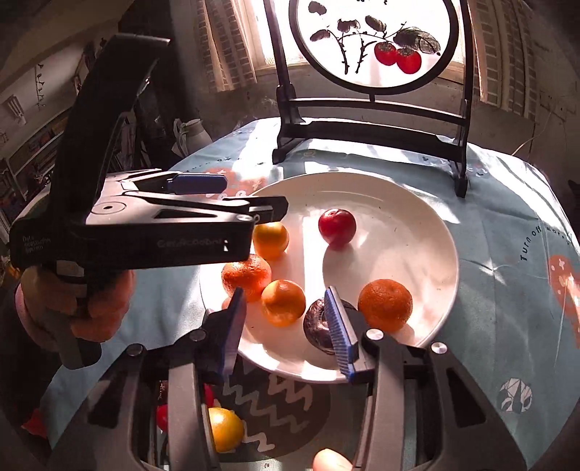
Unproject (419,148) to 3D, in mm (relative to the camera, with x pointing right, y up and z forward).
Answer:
(234, 156, 322)

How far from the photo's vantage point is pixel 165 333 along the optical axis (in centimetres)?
19.5

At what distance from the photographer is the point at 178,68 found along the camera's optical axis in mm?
1069

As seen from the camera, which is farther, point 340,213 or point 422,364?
point 340,213

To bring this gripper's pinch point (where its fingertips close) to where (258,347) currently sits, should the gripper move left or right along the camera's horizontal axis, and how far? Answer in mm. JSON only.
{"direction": "left", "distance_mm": 24}

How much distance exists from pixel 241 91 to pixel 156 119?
2.409 ft

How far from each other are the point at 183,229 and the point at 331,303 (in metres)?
0.075

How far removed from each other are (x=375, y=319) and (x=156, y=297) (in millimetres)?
238

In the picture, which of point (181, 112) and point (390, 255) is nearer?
point (390, 255)

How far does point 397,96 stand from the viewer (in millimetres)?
720

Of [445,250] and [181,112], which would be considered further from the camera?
[181,112]

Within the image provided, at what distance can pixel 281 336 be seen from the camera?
172mm

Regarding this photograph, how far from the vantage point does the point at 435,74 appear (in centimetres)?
20.8

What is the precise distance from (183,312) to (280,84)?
41.6 cm

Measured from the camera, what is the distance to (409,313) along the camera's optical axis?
0.140 metres

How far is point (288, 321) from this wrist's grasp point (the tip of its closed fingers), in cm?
4.5

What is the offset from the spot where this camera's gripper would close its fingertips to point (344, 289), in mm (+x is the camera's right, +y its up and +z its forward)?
(52, -13, 70)

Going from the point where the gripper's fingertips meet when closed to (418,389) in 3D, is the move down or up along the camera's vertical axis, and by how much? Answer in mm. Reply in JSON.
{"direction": "down", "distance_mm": 19}

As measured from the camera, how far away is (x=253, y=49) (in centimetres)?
85.2

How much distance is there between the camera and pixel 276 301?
0.535 ft

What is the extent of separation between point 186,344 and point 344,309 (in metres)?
0.070

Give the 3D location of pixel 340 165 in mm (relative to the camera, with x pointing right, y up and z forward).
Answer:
(90, 120, 355)

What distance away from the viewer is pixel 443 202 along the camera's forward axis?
0.874 feet

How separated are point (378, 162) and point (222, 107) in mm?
1219

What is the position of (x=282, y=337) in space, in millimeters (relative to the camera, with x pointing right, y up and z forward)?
(-4, -83, 172)

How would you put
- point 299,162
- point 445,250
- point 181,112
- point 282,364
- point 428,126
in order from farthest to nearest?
point 181,112 > point 428,126 > point 299,162 > point 445,250 > point 282,364

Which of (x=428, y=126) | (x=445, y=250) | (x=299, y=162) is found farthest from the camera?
(x=428, y=126)
